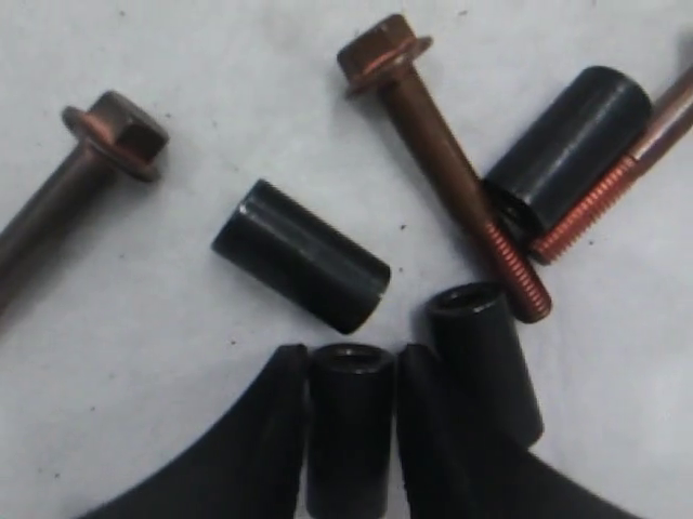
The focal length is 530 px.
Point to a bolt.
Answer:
[444, 163]

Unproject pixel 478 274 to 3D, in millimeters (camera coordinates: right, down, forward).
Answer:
(31, 9, 126)

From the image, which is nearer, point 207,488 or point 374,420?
point 207,488

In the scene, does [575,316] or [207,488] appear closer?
[207,488]

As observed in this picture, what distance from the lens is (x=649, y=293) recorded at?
13.3 centimetres

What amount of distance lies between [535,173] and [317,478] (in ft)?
0.256

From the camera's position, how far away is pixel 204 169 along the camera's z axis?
0.373 ft

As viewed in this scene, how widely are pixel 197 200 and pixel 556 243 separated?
7.9 cm

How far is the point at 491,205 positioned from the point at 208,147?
62 millimetres

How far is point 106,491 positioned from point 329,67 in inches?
4.21

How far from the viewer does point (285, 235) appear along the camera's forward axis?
10.3cm

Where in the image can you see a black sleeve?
(350,423)

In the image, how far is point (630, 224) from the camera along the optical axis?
0.426 feet

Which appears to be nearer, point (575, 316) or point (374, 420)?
point (374, 420)

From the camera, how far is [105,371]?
11.7 centimetres

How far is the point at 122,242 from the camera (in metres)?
0.113

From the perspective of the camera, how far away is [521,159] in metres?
0.109

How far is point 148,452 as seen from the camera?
0.396 feet

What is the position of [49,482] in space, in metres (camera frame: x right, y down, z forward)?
(-0.066, 0.055, 0.118)
